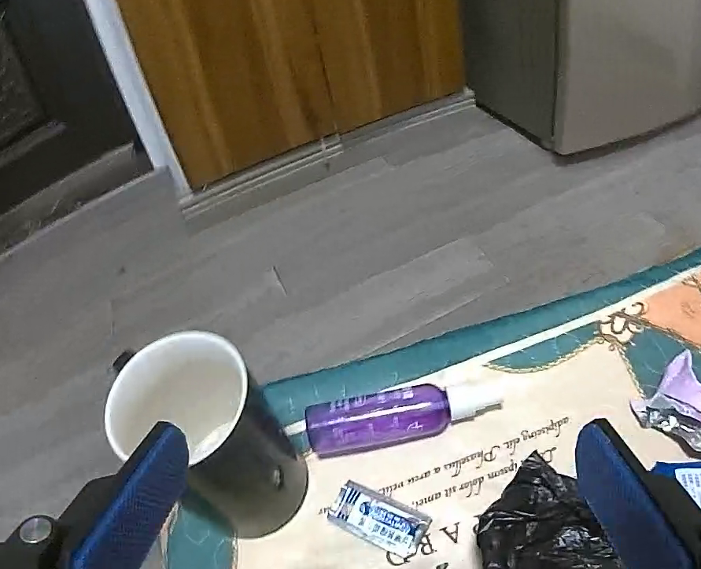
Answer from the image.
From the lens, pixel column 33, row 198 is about 115.6 centimetres away.
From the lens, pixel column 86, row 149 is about 116.5 centimetres away.
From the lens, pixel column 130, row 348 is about 73.2 centimetres away.
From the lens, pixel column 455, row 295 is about 68.1 centimetres away.
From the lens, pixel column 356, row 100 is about 86.1 centimetres away.
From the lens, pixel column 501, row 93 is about 91.1 centimetres away.
